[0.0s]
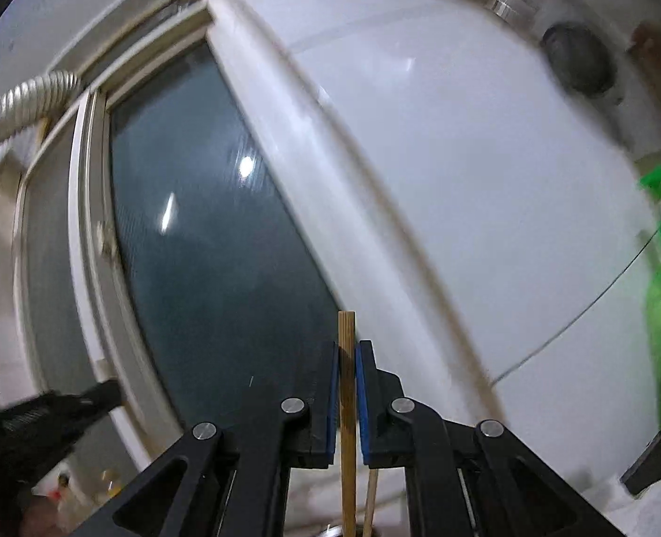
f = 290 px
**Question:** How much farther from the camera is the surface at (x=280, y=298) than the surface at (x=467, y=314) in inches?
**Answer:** 8.4

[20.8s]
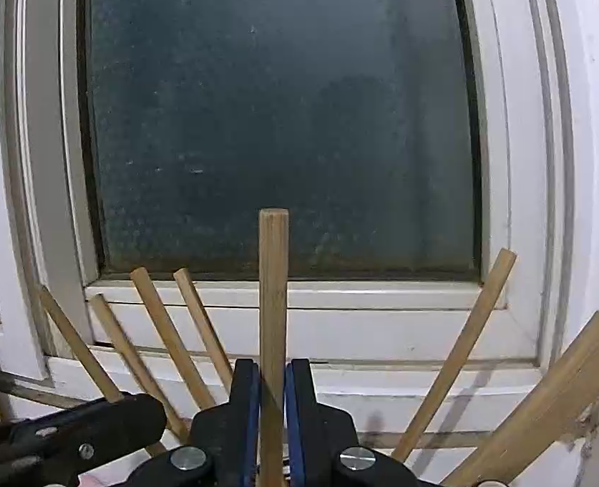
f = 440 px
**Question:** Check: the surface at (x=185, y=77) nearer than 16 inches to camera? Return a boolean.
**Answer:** true

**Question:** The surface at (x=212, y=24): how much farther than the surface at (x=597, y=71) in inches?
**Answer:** 5.0

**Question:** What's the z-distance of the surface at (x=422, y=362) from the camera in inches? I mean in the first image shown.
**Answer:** 10.5

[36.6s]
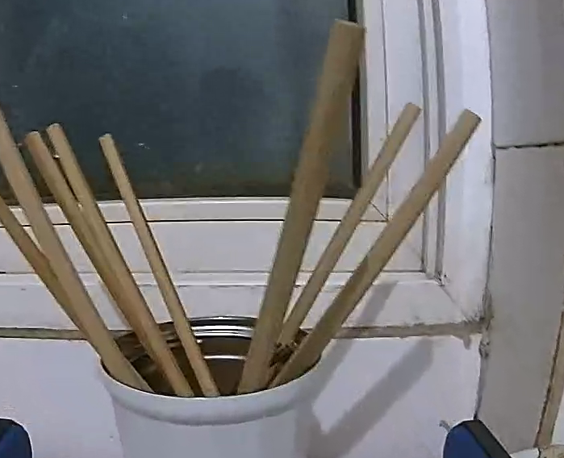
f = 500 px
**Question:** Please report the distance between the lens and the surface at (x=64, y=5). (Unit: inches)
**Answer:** 13.9

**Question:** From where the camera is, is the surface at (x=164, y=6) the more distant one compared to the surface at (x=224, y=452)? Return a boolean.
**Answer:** true

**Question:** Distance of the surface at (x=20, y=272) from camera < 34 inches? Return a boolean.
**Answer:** true

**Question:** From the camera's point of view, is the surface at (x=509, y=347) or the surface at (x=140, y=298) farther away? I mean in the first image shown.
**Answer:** surface at (x=140, y=298)

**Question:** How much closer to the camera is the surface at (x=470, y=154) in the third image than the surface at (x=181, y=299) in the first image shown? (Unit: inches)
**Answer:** 4.7

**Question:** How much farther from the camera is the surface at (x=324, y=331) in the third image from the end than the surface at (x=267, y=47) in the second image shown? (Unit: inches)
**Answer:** 2.4

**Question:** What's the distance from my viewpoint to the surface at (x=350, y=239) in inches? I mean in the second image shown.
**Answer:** 12.8

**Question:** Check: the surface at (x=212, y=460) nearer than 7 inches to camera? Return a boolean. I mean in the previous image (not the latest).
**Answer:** true

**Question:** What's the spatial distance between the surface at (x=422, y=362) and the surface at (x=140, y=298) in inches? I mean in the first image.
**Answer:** 17.8

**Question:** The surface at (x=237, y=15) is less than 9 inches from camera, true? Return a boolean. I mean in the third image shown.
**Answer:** false

